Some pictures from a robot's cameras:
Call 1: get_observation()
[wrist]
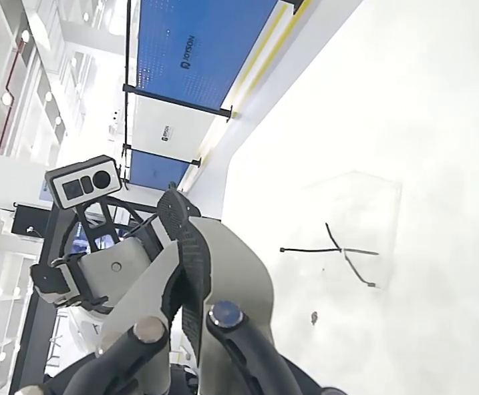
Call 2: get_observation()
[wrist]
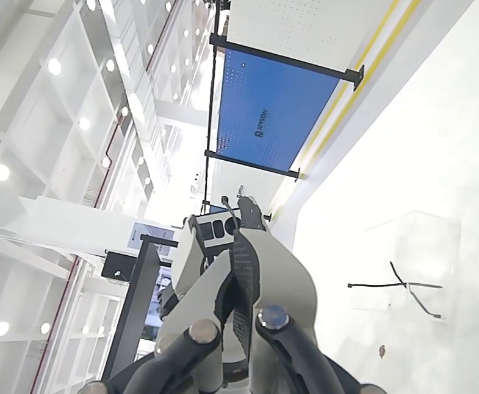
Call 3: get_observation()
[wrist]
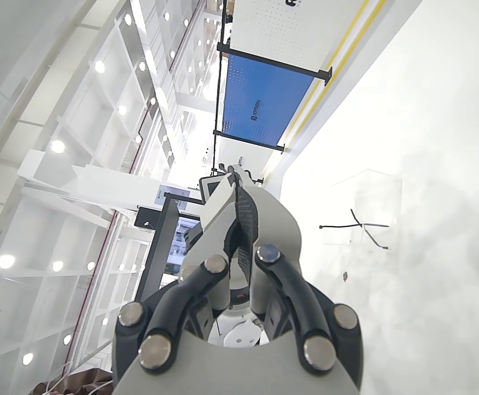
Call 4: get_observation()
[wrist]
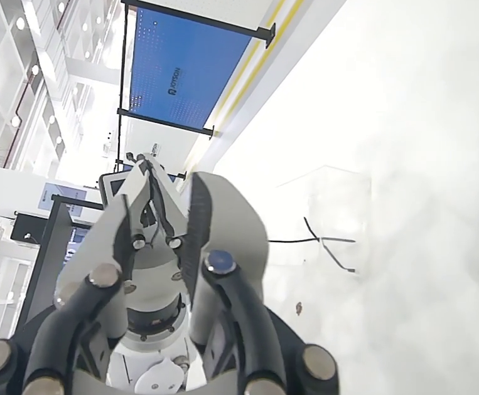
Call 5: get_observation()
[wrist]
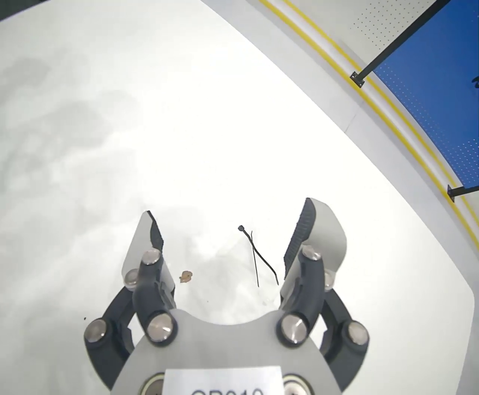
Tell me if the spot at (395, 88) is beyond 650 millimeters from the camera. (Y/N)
Y

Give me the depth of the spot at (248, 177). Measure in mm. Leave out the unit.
245

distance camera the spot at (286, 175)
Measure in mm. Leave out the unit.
263

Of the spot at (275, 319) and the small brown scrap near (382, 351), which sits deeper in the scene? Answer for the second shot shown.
small brown scrap near (382, 351)

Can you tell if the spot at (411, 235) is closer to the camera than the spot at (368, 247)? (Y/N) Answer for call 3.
Y

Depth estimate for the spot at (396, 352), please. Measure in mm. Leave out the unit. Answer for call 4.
247

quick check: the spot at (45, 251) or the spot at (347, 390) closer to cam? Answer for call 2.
spot at (347, 390)

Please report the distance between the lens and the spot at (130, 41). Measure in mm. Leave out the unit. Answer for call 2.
4745

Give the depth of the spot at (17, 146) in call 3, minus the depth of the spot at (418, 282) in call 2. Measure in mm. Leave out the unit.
2144

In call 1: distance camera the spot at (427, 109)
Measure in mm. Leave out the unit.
275

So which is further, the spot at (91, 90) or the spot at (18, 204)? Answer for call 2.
spot at (91, 90)

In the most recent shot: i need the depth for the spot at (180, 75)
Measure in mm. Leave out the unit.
251

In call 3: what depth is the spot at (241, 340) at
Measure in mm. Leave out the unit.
293

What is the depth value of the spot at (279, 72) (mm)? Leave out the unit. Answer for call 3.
2019

